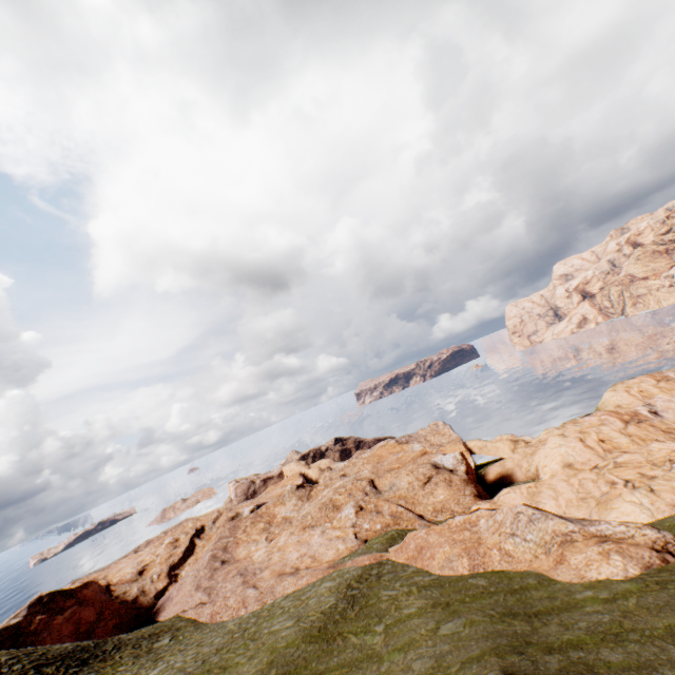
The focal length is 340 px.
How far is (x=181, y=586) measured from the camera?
1772 inches

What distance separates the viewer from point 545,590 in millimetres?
15273

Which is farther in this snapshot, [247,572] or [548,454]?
[247,572]

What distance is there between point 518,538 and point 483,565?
261 cm

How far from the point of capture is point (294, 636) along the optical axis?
701 inches

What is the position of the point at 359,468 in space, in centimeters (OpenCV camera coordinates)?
(371, 2252, 5788)

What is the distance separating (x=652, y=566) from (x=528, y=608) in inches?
233

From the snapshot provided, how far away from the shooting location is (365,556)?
2802 cm

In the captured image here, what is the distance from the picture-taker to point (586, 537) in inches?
683

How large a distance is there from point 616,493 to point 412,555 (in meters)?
14.2

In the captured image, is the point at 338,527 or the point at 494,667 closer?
the point at 494,667

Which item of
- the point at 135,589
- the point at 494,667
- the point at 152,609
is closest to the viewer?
the point at 494,667

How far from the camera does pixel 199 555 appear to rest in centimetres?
5556

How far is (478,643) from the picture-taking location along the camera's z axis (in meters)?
11.6

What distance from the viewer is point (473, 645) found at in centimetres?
1162

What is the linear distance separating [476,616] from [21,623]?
44434mm

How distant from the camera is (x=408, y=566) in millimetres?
23719

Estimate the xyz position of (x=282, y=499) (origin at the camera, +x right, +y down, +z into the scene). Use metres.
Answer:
(-9.76, 28.53, 59.47)

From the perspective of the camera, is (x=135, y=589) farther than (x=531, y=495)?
Yes

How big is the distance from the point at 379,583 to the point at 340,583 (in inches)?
139

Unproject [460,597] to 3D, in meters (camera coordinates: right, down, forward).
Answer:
(6.09, 12.88, 16.72)

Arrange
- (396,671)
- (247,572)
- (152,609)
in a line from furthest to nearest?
1. (152,609)
2. (247,572)
3. (396,671)

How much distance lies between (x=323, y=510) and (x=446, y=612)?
102 ft
